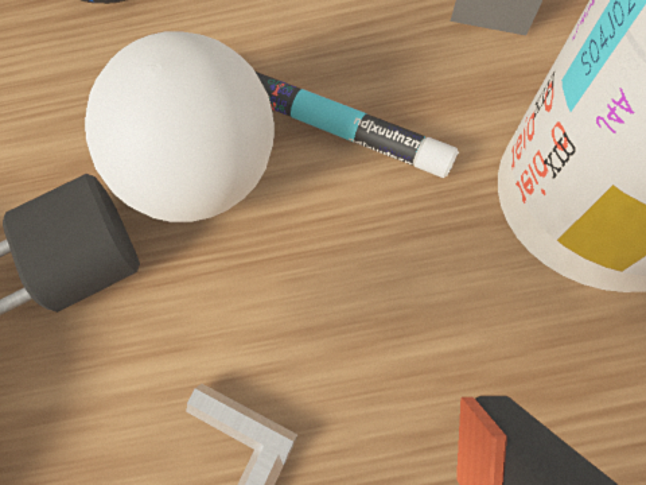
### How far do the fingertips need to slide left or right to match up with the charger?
left 5.1 cm

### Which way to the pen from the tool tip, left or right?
right

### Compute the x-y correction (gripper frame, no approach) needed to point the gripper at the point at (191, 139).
left 1.0 cm, up 5.8 cm

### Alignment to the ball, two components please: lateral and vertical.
left 1.3 cm, up 6.1 cm

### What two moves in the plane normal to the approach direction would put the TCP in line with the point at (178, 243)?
left 2.1 cm, up 2.5 cm

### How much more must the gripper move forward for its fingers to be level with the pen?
9.0 cm

